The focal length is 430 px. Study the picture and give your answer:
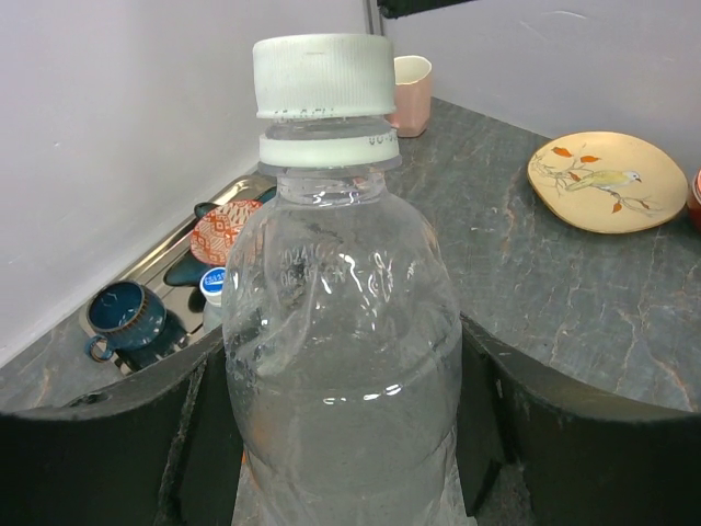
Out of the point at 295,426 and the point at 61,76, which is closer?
the point at 295,426

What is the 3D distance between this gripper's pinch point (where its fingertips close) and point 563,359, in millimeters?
413

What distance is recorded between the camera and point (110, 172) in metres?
0.60

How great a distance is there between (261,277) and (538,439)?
6.0cm

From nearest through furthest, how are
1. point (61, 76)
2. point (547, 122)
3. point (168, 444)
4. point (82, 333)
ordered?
1. point (168, 444)
2. point (61, 76)
3. point (82, 333)
4. point (547, 122)

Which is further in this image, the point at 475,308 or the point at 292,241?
the point at 475,308

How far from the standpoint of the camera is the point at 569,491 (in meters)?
0.06

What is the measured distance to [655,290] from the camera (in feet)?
1.67

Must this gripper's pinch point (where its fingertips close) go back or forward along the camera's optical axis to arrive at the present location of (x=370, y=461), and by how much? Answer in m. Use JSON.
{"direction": "back", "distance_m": 0.060}

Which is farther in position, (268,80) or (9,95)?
(9,95)

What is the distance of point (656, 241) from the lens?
550mm

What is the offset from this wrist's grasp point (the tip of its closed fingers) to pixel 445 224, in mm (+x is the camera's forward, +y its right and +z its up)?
(470, 129, 77)

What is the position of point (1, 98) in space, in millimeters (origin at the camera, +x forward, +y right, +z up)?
(478, -400, 187)

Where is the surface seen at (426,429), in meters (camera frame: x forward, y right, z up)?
(0.093, 0.015, -0.036)

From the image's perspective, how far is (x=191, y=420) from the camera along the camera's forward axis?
0.09 meters

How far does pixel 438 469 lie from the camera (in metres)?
0.11

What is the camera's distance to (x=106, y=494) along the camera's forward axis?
0.199 feet

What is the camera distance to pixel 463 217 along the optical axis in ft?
2.04

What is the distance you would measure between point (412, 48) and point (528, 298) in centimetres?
55.4

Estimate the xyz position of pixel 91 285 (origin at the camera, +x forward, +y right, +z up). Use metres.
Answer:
(0.649, -0.406, -0.032)

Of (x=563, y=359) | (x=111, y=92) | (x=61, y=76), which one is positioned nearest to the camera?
(x=563, y=359)

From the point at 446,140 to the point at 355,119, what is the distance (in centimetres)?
68.6

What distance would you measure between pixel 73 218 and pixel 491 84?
2.307ft

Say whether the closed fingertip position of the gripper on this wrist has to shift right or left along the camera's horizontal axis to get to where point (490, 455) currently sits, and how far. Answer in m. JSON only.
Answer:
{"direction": "right", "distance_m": 0.032}

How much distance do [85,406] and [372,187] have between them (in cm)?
6.6

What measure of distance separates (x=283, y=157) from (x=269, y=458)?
65 millimetres

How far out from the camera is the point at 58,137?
53.7 cm
